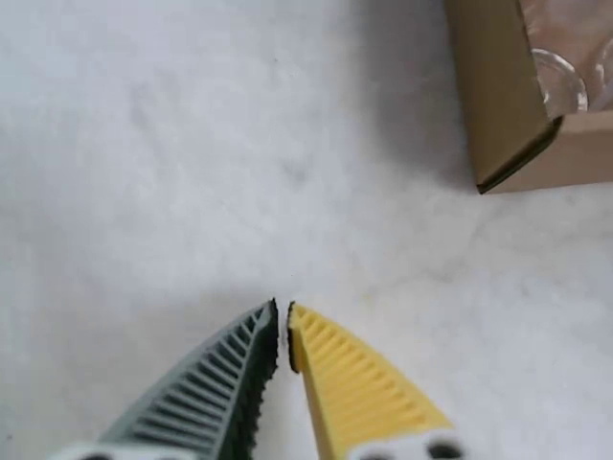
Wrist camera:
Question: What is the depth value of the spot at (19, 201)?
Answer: The spot at (19, 201) appears at a camera distance of 157 millimetres.

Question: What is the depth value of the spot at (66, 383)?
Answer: The spot at (66, 383) appears at a camera distance of 144 millimetres.

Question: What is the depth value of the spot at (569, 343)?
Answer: The spot at (569, 343) appears at a camera distance of 139 millimetres.

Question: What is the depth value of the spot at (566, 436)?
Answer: The spot at (566, 436) appears at a camera distance of 134 millimetres.

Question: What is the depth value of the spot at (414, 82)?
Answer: The spot at (414, 82) appears at a camera distance of 158 millimetres.

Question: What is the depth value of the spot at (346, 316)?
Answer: The spot at (346, 316) appears at a camera distance of 144 millimetres.

